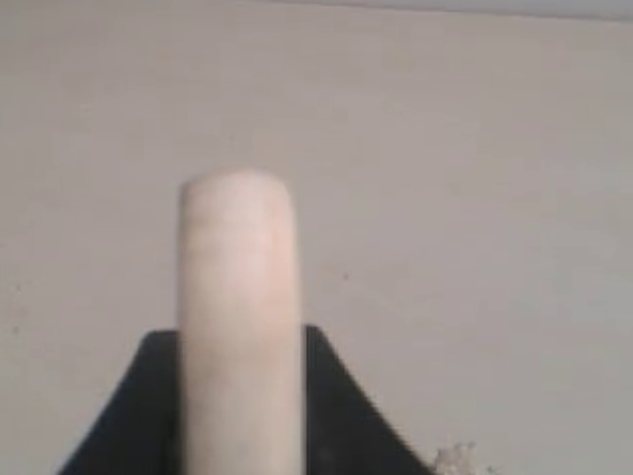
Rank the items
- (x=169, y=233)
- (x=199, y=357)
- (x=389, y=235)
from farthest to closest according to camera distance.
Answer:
1. (x=169, y=233)
2. (x=389, y=235)
3. (x=199, y=357)

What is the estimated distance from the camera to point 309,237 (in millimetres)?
504

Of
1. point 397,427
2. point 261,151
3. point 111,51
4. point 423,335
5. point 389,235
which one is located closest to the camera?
point 397,427

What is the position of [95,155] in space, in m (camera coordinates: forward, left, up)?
(0.622, 0.142, 0.052)

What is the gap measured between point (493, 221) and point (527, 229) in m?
0.02

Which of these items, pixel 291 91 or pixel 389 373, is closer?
pixel 389 373

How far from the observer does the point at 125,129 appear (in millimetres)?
646

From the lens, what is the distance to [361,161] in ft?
1.82

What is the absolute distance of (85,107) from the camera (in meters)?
0.69

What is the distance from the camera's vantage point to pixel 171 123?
0.64 m

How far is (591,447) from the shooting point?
368 millimetres

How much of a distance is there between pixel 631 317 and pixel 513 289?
4.9cm

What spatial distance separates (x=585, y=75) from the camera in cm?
58.3

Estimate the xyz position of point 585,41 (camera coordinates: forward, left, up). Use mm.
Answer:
(615, -164, 121)

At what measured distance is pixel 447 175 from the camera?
0.53 metres

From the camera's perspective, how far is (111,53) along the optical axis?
0.76m

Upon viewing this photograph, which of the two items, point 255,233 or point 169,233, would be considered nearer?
point 255,233

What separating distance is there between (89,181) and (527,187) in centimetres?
26.1

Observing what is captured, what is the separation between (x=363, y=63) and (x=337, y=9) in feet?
0.34

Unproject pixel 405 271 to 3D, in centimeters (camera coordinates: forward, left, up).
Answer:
(46.6, -4.1, -1.5)

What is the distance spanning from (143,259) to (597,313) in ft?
0.74

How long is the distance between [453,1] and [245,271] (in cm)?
63.0

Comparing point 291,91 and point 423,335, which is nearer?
point 423,335
